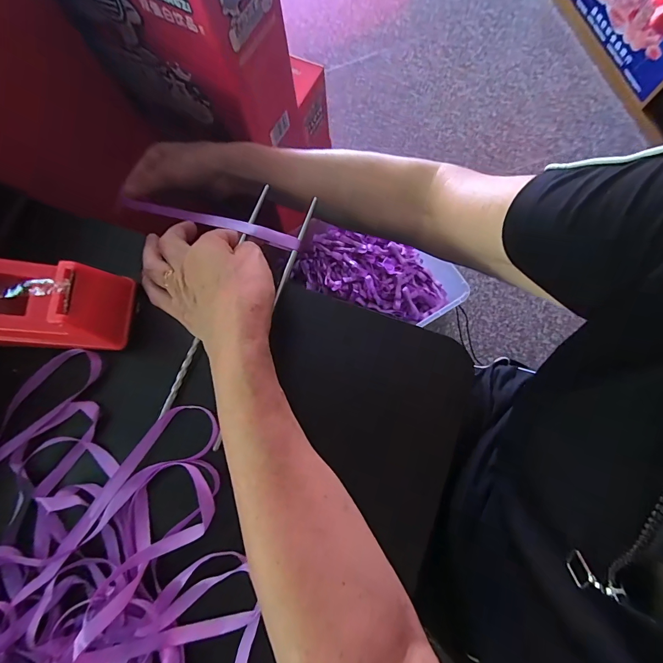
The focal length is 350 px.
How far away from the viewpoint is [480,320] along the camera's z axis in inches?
41.29

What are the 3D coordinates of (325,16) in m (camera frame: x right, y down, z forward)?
(-0.025, -1.243, 1.388)

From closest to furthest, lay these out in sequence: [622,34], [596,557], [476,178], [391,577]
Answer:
[596,557] → [391,577] → [476,178] → [622,34]

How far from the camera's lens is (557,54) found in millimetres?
1297

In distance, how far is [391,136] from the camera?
4.039ft

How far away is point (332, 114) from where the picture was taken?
49.55 inches

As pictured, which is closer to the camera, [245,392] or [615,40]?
[245,392]

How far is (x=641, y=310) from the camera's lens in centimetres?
17.8

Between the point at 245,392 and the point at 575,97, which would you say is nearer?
the point at 245,392

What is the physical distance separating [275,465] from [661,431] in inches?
8.07

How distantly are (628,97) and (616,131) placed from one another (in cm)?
13.2

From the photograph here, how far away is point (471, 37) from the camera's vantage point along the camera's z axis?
4.350 ft

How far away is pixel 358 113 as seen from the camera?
125.4 centimetres

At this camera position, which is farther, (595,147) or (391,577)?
(595,147)

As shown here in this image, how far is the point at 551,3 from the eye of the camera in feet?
4.503

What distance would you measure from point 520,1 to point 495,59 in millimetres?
316

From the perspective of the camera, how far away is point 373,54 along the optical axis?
4.342ft

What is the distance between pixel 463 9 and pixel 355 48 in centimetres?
46.1

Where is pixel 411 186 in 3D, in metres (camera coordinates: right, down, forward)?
(0.073, -0.132, 0.320)

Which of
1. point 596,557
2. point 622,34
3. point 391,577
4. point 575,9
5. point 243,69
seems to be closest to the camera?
point 596,557

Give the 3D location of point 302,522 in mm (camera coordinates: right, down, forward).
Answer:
(-16, 108, 200)

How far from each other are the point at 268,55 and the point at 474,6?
59.67 inches

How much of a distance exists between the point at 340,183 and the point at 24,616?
42.0 cm
